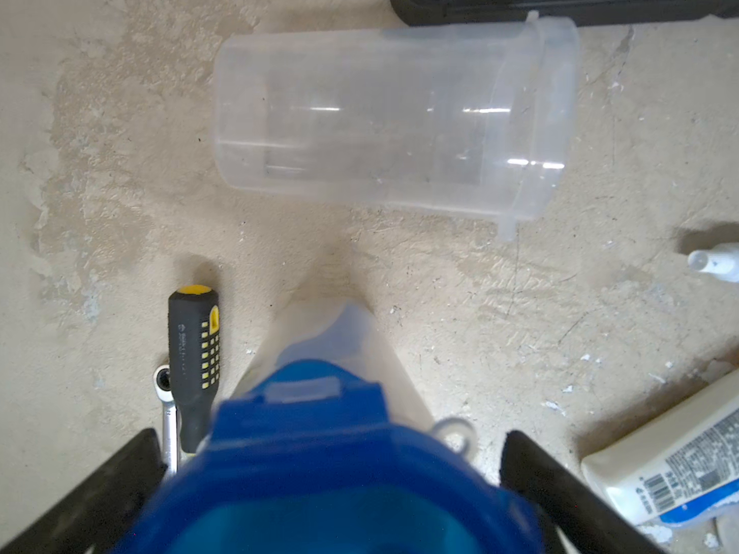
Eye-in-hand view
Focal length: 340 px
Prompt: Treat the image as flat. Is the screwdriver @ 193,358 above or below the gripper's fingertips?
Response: Above.

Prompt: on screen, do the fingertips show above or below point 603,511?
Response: Above.

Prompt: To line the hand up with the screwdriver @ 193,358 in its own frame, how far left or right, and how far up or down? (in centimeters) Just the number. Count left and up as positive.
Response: (7.6, -4.4)

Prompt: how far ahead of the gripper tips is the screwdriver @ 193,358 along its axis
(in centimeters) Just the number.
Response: 8.4

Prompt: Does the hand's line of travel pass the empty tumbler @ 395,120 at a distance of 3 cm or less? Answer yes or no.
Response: No.

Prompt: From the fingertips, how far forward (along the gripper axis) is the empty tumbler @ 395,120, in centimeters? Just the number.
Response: 7.7

